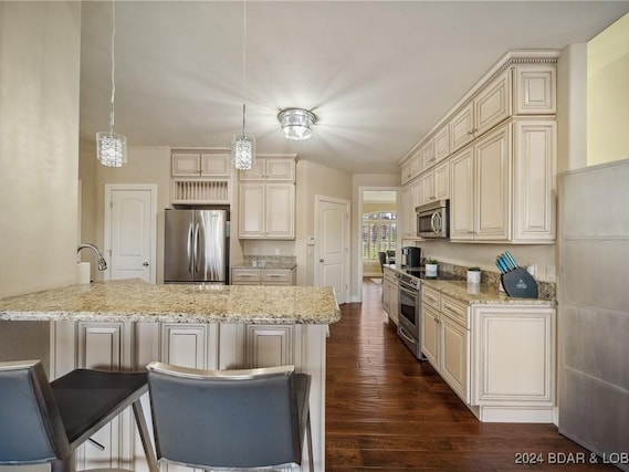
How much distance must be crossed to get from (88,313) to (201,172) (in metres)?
3.56

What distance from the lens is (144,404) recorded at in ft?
4.66

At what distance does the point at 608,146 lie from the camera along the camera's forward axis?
2.30 m

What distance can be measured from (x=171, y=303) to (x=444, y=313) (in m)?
2.14

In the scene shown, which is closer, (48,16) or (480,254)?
(48,16)

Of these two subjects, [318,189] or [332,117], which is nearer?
[332,117]

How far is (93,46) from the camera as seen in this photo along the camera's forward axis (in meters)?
2.04

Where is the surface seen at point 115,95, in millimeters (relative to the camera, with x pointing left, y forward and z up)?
(1881, 2746, 1331)

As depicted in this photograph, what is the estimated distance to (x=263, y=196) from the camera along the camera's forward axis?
448 centimetres

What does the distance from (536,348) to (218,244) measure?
354cm

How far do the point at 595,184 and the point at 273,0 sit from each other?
2.19 meters

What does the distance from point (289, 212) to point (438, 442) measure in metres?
3.35

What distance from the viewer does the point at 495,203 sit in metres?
2.27

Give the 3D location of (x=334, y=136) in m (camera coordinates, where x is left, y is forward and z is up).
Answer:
(-0.26, 3.68, 1.28)

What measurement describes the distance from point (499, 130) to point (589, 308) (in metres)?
1.37

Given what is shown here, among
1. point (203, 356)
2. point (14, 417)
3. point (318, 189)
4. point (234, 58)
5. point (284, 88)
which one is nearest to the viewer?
point (14, 417)

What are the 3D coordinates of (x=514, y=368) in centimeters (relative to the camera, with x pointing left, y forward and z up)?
(-142, 200, -94)

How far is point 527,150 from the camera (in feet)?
6.75

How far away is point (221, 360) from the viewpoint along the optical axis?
1352 millimetres

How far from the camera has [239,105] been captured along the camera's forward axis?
9.50 feet

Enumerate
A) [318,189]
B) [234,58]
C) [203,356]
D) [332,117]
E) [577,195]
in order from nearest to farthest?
[203,356] → [577,195] → [234,58] → [332,117] → [318,189]

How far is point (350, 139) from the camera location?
3.80m
